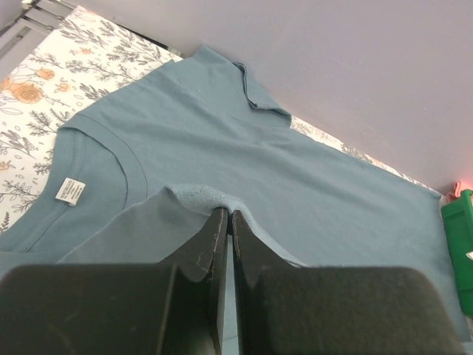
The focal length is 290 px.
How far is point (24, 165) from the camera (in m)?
0.305
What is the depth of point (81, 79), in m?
0.382
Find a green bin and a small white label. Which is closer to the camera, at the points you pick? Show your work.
Green bin: at (457, 214), depth ≈ 56.0 cm
Small white label: at (69, 192), depth ≈ 30.9 cm
Depths: 30.9 < 56.0
Closer: small white label
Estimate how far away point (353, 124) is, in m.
0.554
